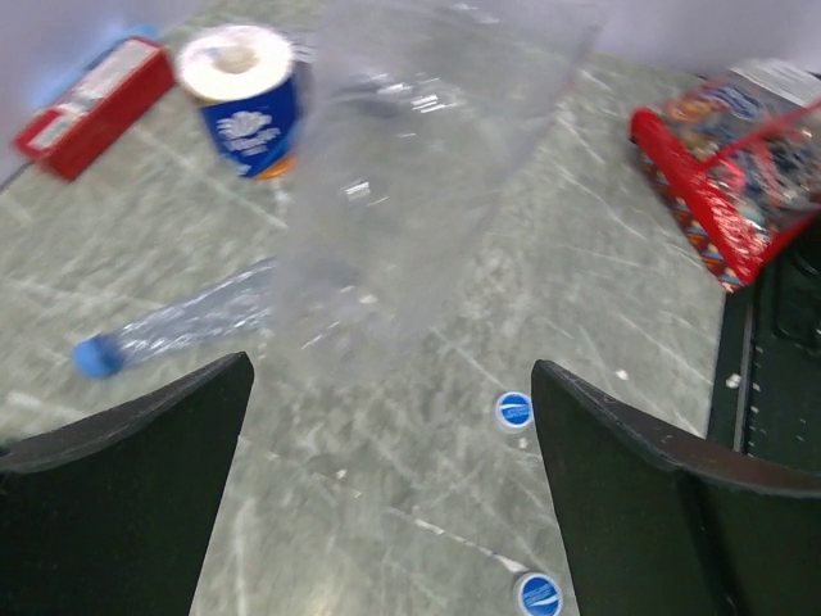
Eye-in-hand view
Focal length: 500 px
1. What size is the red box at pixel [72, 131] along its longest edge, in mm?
188 millimetres, roughly.
